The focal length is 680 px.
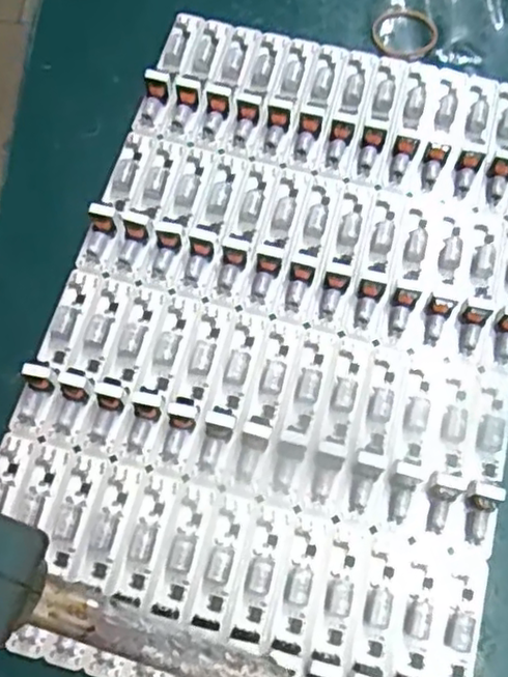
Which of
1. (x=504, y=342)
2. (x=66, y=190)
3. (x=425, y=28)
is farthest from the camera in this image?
(x=425, y=28)

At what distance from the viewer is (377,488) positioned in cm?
26.1

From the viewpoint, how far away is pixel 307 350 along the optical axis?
0.284 m

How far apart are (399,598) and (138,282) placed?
0.166m

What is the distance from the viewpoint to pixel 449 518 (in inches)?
10.12

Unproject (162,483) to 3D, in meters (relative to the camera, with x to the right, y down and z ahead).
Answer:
(-0.036, 0.057, 0.263)

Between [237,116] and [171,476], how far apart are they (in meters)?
0.169

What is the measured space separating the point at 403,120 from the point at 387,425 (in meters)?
0.145

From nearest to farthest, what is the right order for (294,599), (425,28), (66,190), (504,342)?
(294,599), (504,342), (66,190), (425,28)

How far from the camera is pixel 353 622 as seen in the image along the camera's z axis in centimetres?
24.5

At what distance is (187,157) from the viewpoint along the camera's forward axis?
0.319 metres

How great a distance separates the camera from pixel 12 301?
297 millimetres

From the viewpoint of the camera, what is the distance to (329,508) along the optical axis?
259 millimetres

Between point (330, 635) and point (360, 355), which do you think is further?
point (360, 355)

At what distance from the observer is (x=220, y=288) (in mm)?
293

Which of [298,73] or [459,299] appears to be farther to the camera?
[298,73]

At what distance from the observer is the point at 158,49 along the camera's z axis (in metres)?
0.345

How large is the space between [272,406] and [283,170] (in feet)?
0.370

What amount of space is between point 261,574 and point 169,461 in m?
0.057

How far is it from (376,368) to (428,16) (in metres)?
0.192

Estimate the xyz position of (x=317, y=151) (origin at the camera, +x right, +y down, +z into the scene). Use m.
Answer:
(0.030, -0.086, 0.317)

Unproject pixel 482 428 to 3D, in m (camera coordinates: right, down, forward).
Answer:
(0.091, 0.036, 0.268)
